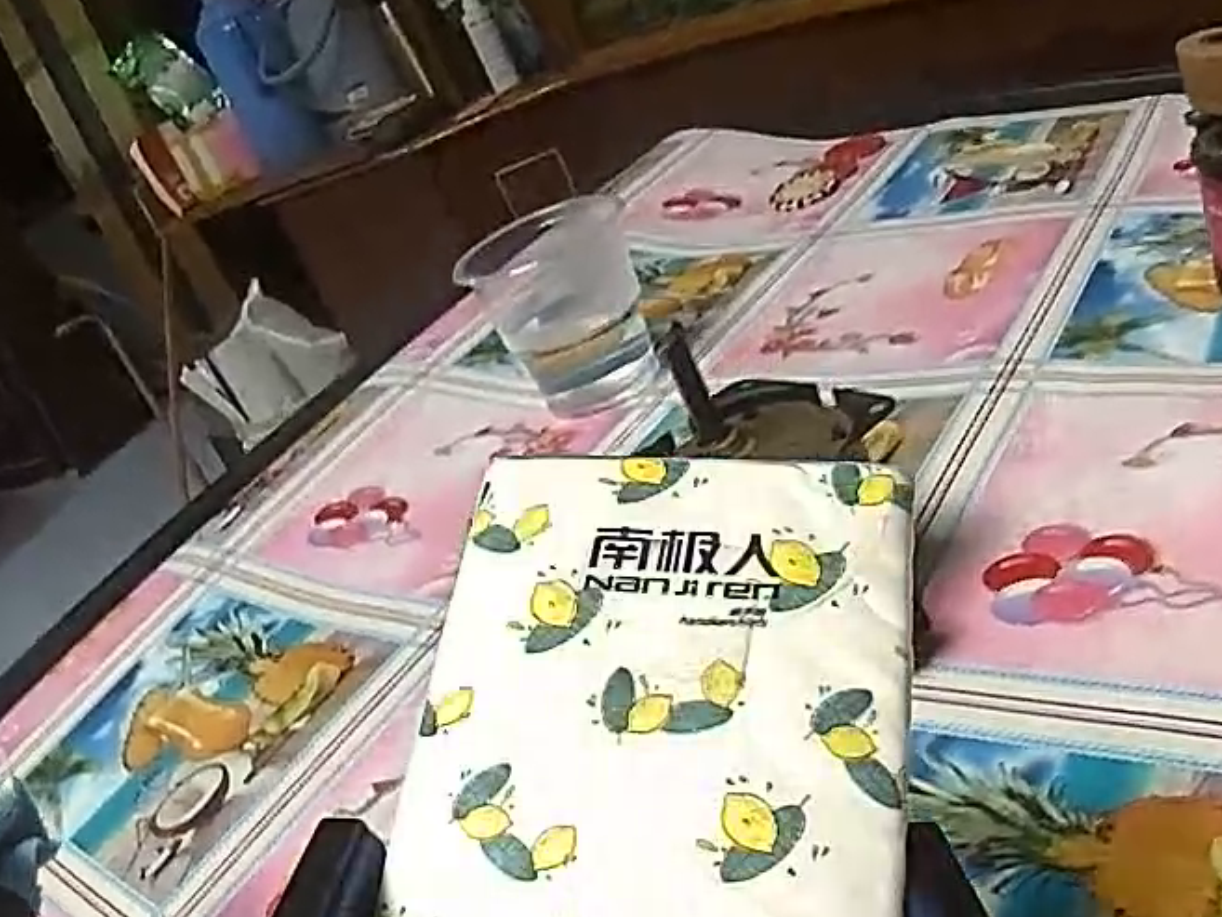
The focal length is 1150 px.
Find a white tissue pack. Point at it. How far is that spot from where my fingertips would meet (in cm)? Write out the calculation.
Where the fingertips would meet: at (628, 863), depth ≈ 12.9 cm
White tissue pack: at (666, 767), depth ≈ 11.2 cm
Forward = object depth - fingertip depth = 11.2 - 12.9 = -1.7 cm
Right of the fingertips ≈ 0.4 cm
Down from the fingertips ≈ -1.5 cm
Total distance = sqrt(forward^2 + right^2 + down^2) = sqrt((-1.7)^2 + 0.4^2 + (-1.5)^2) = 2.3 cm
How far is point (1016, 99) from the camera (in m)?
0.63
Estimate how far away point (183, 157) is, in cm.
202.1
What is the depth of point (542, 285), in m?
0.47
